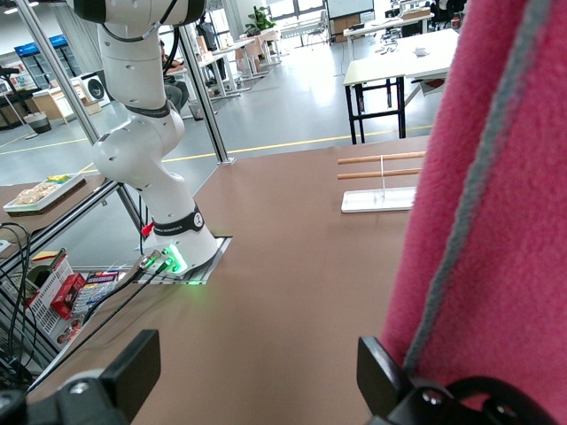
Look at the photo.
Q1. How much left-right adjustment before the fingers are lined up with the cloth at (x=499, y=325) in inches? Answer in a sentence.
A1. In the left-right direction, the cloth at (x=499, y=325) is displaced from the claw by 3.1 in right.

